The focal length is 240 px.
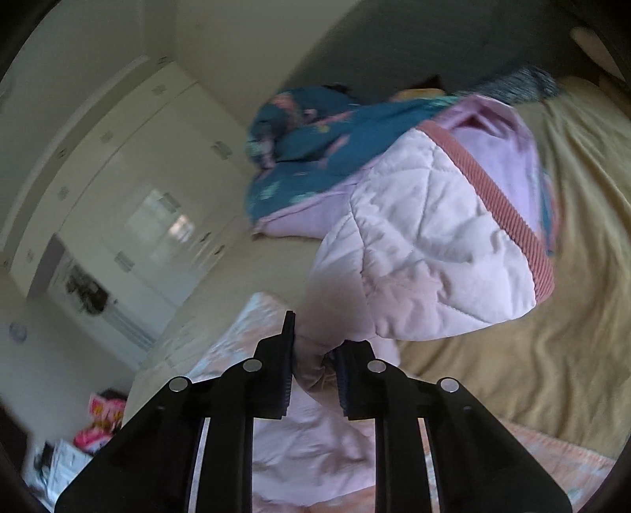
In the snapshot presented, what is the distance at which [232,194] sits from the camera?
2470mm

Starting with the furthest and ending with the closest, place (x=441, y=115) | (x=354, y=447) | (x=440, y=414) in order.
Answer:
1. (x=441, y=115)
2. (x=354, y=447)
3. (x=440, y=414)

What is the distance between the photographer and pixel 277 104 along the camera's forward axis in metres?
0.877

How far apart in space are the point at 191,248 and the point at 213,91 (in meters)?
1.805

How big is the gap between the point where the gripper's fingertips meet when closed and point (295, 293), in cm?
41.2

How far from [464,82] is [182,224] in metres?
2.580

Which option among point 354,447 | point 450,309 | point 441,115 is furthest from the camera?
point 441,115

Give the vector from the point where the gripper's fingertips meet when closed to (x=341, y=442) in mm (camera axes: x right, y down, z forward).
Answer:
(25, 137, 51)

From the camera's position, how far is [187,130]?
2.121m

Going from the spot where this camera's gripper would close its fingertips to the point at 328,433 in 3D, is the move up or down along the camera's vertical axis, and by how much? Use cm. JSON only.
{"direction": "down", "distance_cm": 13.8}

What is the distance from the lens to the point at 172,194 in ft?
7.088

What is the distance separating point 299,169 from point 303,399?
75.0 cm

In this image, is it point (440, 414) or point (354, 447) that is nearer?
point (440, 414)

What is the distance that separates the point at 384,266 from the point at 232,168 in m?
2.698

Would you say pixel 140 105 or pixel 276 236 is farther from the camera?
pixel 140 105

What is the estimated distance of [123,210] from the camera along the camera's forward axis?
191.5cm

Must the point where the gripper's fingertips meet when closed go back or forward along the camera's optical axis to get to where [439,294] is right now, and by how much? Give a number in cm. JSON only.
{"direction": "back", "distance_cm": 3.9}

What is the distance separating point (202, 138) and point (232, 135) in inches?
13.88

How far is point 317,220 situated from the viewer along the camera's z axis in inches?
22.72

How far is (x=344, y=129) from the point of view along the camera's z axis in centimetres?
59.1

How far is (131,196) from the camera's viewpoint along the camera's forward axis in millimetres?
1939

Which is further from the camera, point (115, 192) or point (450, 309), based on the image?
point (115, 192)

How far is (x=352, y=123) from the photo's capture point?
562 millimetres

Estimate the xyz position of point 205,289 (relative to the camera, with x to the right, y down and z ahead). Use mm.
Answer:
(-620, 170, 1283)

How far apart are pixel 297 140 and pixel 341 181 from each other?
43.8 centimetres

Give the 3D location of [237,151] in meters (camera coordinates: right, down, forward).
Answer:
(-0.854, -1.202, 2.426)

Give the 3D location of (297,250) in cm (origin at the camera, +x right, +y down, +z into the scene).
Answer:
(-4.8, -2.5, 71.1)
